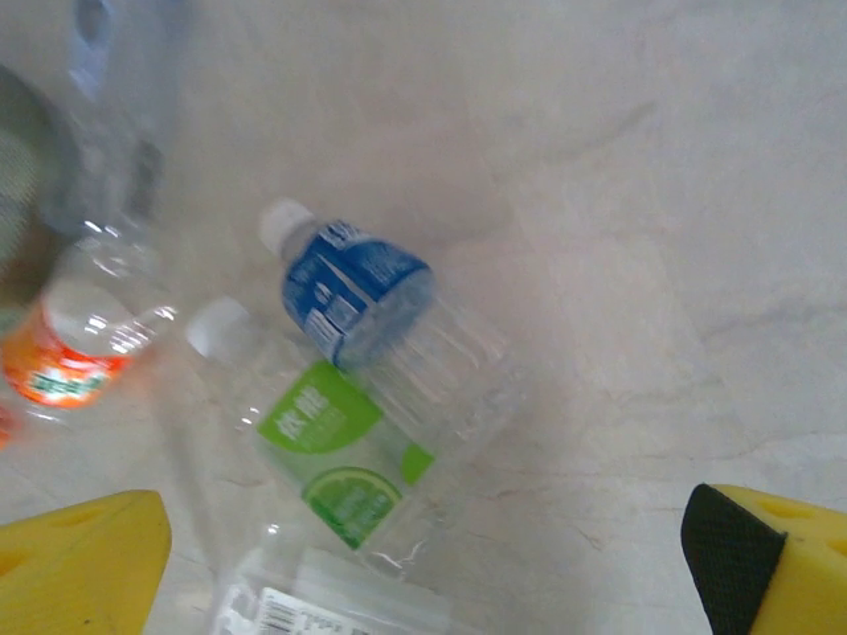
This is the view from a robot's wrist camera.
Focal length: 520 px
the blue-label bottle at column 359, row 295 distance (gripper tips): 5.8 inches.
